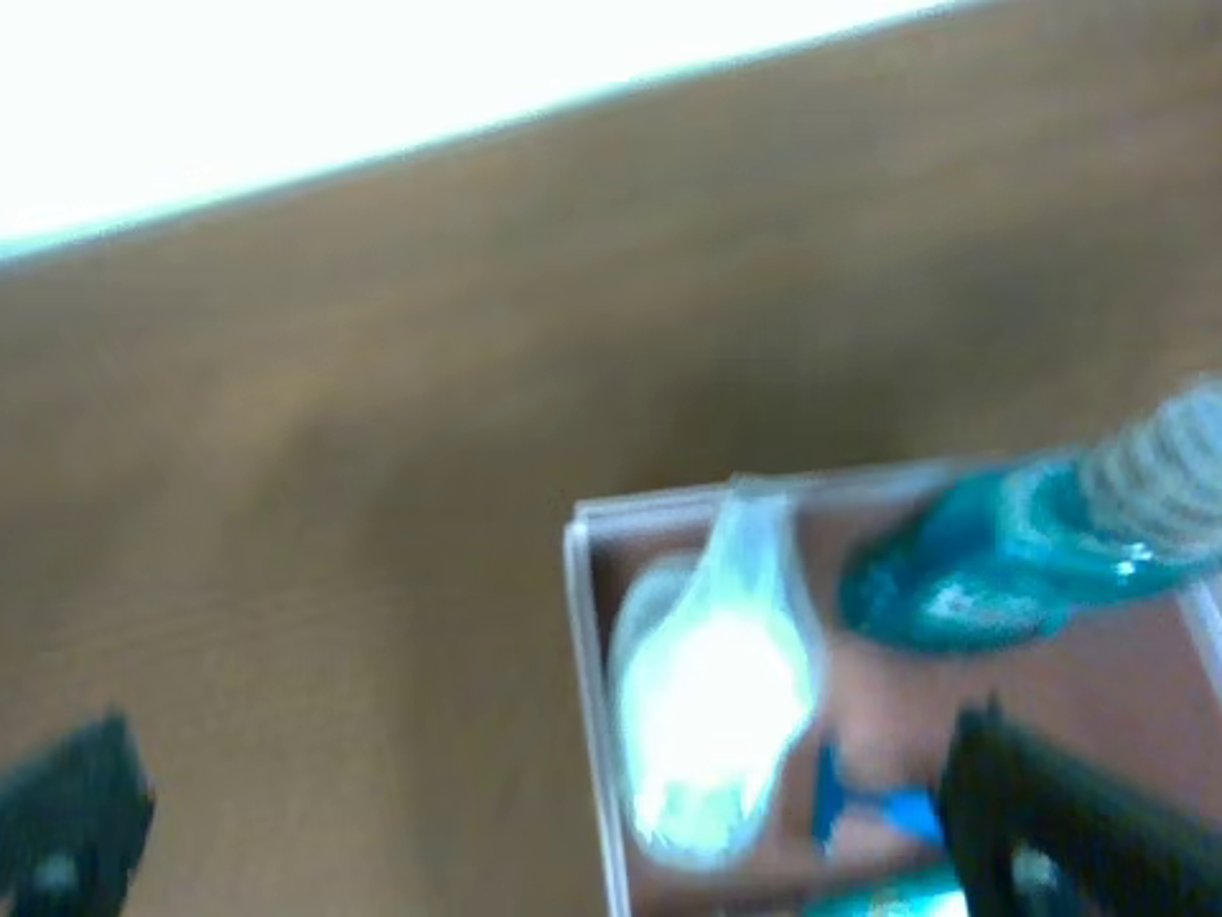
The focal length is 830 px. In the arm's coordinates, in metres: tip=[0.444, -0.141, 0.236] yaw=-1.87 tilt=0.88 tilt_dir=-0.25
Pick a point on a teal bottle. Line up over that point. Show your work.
Teal bottle: at (1070, 533)
Where the gripper would land: (582, 808)
Gap right in the image ≈ 0.127 m
Gap up in the image ≈ 0.061 m
Image right, in the arm's axes = (cos(yaw), sin(yaw)) = (cos(-1.87), sin(-1.87)) = (-0.295, -0.956)
Image up, in the arm's axes = (-sin(yaw), cos(yaw)) = (0.956, -0.295)
Move = gap right × image right + gap up × image up = 0.127 × (-0.295, -0.956) + 0.061 × (0.956, -0.295) = (0.021, -0.139) m
New position = tip + move = (0.444, -0.141) + (0.021, -0.139) = (0.465, -0.280) m
Length of the move = √(0.021² + (-0.139)²) = 0.141 m
Lined up before the move (within 0.02 m)? 0.141 ≥ 0.02, so no
